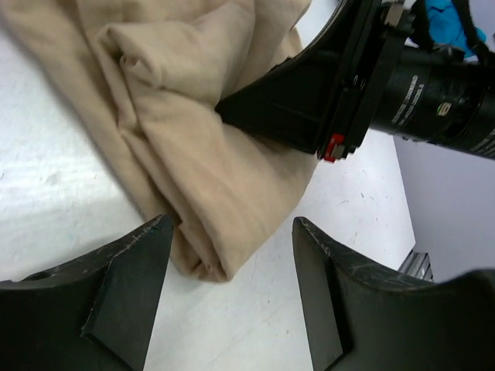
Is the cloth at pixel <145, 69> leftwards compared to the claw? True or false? True
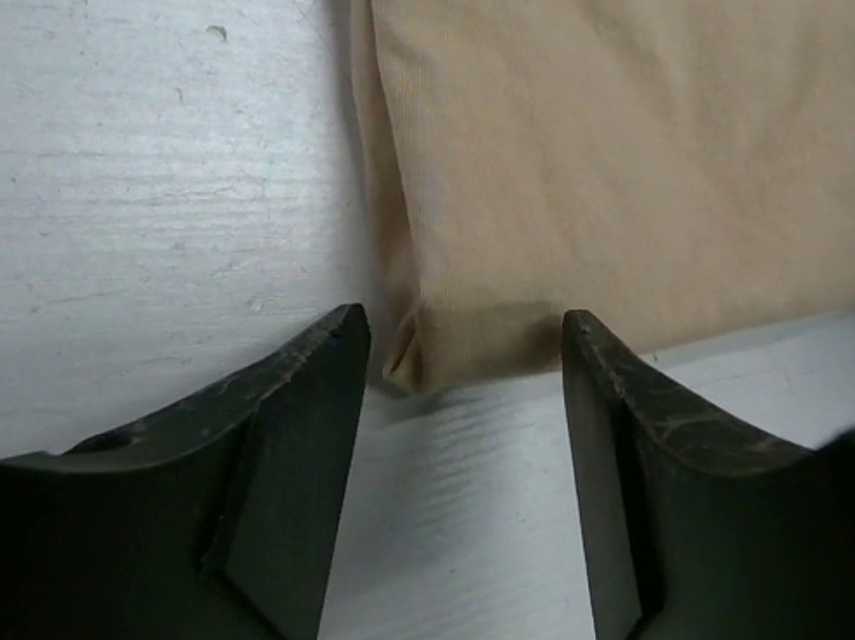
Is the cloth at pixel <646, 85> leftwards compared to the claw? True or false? False
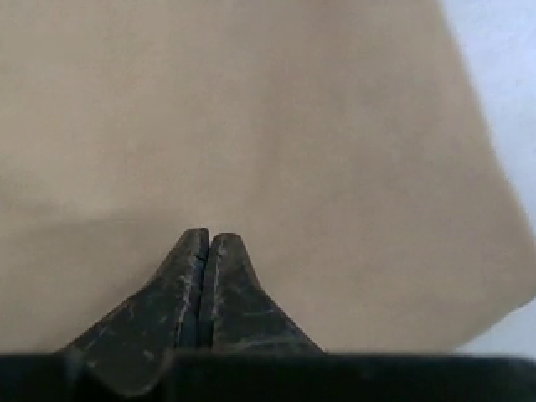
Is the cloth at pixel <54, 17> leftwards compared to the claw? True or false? True
